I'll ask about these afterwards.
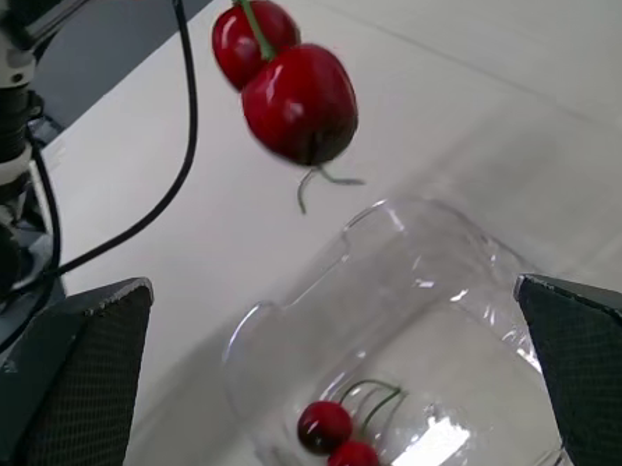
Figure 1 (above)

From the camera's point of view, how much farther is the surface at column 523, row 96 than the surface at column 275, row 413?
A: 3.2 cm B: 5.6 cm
B
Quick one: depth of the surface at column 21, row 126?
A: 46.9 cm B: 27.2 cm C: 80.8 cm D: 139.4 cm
B
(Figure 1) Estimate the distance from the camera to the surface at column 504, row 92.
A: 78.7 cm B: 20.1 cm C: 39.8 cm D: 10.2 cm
C
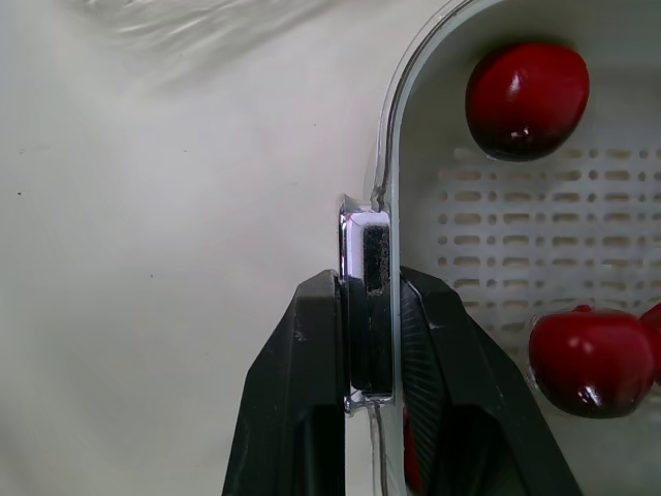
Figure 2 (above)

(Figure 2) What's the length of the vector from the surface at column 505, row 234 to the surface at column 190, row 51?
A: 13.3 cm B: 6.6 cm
A
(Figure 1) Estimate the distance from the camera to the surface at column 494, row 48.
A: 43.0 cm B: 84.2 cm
A
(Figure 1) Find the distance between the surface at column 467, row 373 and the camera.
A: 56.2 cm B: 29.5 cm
B
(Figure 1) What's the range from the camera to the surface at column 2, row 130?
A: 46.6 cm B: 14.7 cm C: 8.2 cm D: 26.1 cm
D
